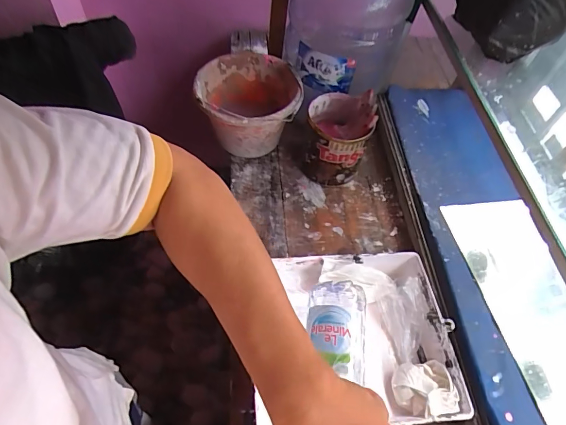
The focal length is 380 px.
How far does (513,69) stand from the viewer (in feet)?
2.312

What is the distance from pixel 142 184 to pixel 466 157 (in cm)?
89.4

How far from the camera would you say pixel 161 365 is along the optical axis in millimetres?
1345

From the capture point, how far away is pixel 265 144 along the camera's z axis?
912mm

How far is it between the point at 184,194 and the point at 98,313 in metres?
1.281

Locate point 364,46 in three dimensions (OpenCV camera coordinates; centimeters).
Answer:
(17.2, -35.1, 81.0)

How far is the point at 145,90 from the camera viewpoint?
4.707 ft

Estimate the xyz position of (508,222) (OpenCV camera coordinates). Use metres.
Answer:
(0.595, 0.026, 1.014)

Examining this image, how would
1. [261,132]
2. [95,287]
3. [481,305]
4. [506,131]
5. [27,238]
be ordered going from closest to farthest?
[27,238] < [506,131] < [481,305] < [261,132] < [95,287]

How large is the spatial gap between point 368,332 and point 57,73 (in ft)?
2.612

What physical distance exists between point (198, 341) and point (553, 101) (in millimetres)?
1637

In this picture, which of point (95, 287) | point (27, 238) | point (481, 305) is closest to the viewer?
point (27, 238)

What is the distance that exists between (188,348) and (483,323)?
3.270 feet

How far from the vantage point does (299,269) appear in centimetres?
73.8

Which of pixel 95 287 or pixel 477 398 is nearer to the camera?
pixel 477 398

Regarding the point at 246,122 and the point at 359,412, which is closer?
the point at 359,412

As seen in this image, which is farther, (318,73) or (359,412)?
(318,73)

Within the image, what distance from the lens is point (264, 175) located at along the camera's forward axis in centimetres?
92.1

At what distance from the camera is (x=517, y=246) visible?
40.27 inches

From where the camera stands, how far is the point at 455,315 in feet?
2.289

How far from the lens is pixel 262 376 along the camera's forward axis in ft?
0.982

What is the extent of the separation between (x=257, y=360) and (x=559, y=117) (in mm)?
1583

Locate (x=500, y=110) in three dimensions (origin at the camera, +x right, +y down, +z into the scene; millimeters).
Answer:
(361, -170, 637)
